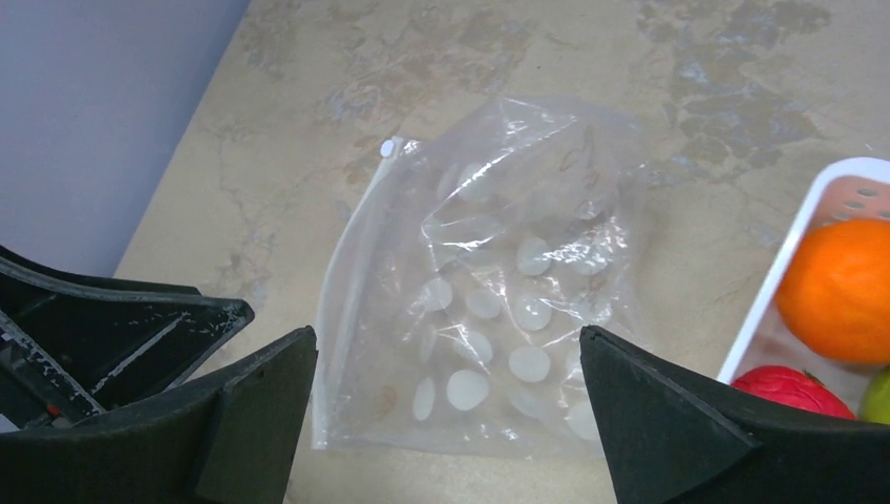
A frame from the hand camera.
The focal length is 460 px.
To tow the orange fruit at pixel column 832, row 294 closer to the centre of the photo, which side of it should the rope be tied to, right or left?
left
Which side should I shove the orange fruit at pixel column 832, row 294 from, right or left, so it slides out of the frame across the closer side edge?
left
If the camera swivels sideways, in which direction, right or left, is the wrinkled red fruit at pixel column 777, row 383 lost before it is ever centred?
left
